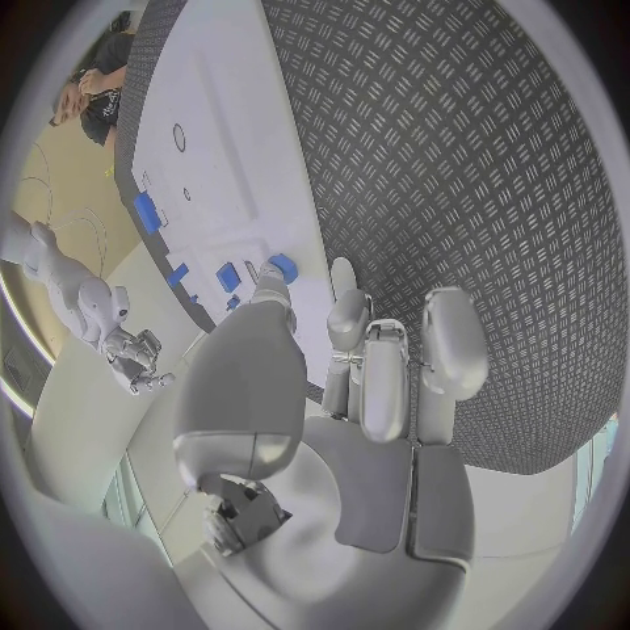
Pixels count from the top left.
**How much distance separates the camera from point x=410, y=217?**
Somewhere near 8.1 cm.

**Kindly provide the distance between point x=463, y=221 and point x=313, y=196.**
My estimate is 8.6 cm.

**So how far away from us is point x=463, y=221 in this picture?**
Close to 6.6 cm.

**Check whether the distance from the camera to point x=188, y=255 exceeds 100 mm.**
Yes.

